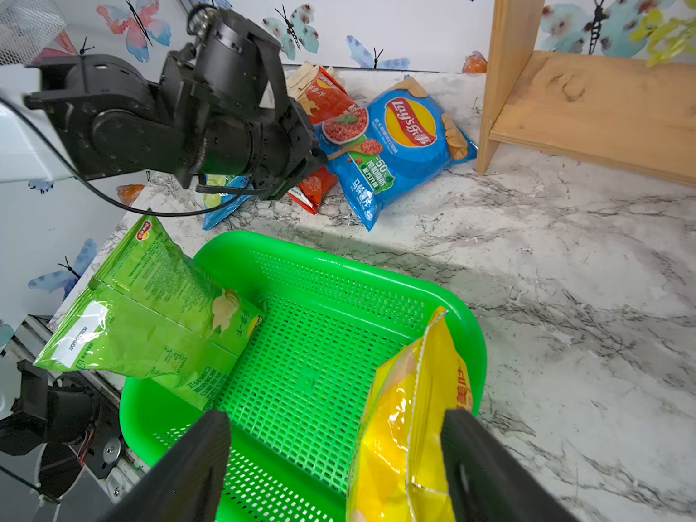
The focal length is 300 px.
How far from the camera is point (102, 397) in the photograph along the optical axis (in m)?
0.452

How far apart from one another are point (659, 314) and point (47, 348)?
2.034 ft

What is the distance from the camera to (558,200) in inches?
16.63

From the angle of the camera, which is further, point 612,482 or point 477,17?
point 477,17

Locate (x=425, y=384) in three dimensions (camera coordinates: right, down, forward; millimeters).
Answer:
(44, 66, 180)

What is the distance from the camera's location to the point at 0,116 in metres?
0.159

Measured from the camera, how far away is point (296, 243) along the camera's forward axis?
49.7 cm

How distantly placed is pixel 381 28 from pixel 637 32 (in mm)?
378

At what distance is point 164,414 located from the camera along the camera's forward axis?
35.9 cm

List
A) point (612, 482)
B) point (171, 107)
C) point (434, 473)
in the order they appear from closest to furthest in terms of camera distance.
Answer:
point (434, 473) < point (171, 107) < point (612, 482)

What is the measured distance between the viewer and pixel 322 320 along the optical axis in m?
0.426

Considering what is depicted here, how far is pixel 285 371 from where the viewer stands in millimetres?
407

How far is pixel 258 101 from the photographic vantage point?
237 mm

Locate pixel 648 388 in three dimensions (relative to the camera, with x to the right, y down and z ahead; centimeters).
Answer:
(29.5, 11.7, 32.3)

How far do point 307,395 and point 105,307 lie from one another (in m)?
0.245

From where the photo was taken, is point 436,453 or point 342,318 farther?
point 342,318

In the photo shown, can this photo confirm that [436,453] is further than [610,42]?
No

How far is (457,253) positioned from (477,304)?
0.229 feet

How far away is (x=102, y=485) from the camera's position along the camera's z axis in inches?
15.77

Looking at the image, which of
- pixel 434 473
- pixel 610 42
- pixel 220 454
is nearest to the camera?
pixel 220 454

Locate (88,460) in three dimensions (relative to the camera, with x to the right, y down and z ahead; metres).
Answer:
(-0.370, 0.264, 0.409)

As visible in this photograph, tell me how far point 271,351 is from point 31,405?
0.973ft

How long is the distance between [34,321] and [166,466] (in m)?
0.786
